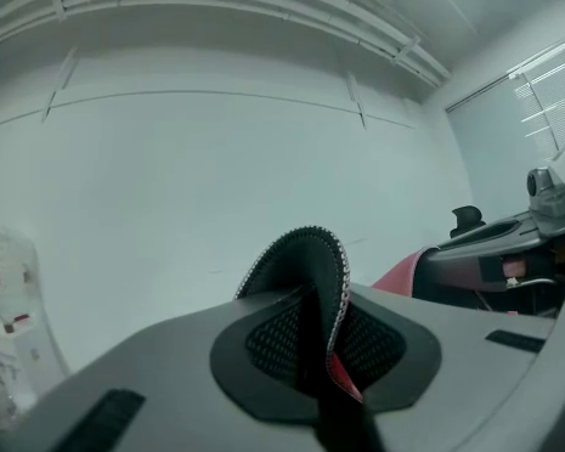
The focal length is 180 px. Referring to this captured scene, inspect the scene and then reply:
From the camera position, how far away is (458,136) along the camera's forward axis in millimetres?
1415

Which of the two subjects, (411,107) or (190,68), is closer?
(190,68)

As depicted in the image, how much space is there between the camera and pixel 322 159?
1160 mm

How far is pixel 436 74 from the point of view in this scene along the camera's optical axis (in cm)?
125.3

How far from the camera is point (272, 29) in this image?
1125 millimetres

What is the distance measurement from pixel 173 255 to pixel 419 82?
331.7 cm

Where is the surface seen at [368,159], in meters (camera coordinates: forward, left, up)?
(1.297, -0.692, 0.528)

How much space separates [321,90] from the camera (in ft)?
4.007

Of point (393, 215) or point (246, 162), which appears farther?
point (393, 215)

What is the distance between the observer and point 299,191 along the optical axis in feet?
3.594

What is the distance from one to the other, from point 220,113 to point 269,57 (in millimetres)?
705

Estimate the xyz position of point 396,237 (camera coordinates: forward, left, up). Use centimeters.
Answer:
(132.3, -92.3, -12.1)

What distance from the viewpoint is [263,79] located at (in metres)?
1.065

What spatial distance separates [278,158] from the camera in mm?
1067

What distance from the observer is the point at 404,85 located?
1683mm

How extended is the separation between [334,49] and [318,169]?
5.037ft

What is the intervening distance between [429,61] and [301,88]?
1.566m

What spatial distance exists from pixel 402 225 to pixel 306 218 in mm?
912

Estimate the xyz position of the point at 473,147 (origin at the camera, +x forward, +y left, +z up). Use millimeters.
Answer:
(1292, -2199, 837)

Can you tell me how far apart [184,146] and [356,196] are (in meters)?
1.150

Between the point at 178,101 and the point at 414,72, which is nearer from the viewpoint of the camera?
the point at 178,101
